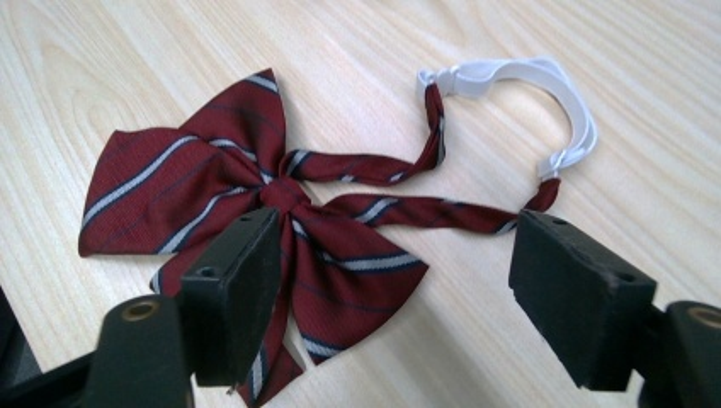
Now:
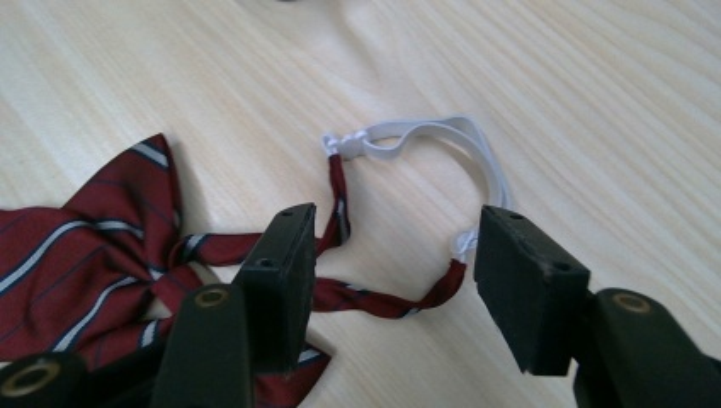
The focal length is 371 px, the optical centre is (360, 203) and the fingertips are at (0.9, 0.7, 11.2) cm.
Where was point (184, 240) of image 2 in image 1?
[290, 154]
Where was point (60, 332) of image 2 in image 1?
[174, 228]
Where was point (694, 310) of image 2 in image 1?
out of view
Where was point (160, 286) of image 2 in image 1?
[269, 190]
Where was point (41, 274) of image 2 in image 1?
[158, 181]
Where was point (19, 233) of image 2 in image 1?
[137, 149]
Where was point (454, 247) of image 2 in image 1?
[545, 167]
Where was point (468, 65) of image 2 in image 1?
[544, 25]
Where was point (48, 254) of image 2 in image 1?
[164, 165]
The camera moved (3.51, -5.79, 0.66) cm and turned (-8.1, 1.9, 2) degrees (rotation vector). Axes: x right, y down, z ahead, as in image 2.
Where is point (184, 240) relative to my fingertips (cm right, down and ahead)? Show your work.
In image 1: (290, 154)
Lens distortion: small
Corrected for the turn = (290, 154) rotated by (8.1, -1.9, -2) degrees = (272, 102)
Shift in y = 102 − 240 = -138 px
Pixels from centre = 102 − 203 = -101 px
Depth = (focal length × move down − pixels from centre × move ahead) / shift = (371 × (-5.79) − (-101) × 0.66) / (-138) = (-2148.09 − (-66.66)) / (-138) = -2081.43 / (-138) = 15.1 cm
Right of the camera = (x − centre x) × depth / focal length = (184 − 360) × 15.1 / 371 = -7.2 cm
Down from the camera = (y − centre y) × depth / focal length = (240 − 203) × 15.1 / 371 = 1.5 cm
Offset = (right, down, depth) − fingertips = (-7.2, 1.5, 15.1) − (0.9, 0.7, 11.2) = (-8.1, 0.8, 3.9) cm
Between the fingers? no
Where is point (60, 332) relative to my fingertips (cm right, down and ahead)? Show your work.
In image 1: (174, 228)
Lens distortion: small
Corrected for the turn = (174, 228) rotated by (8.1, -1.9, -2) degrees = (159, 182)
Shift in y = 182 − 332 = -150 px
Pixels from centre = 182 − 203 = -21 px
Depth = (focal length × move down − pixels from centre × move ahead) / shift = (371 × (-5.79) − (-21) × 0.66) / (-150) = (-2148.09 − (-13.86)) / (-150) = -2134.23 / (-150) = 14.2 cm
Right of the camera = (x − centre x) × depth / focal length = (60 − 360) × 14.2 / 371 = -11.5 cm
Down from the camera = (y − centre y) × depth / focal length = (332 − 203) × 14.2 / 371 = 4.9 cm
Offset = (right, down, depth) − fingertips = (-11.5, 4.9, 14.2) − (0.9, 0.7, 11.2) = (-12.4, 4.2, 3.0) cm
Between the fingers? no
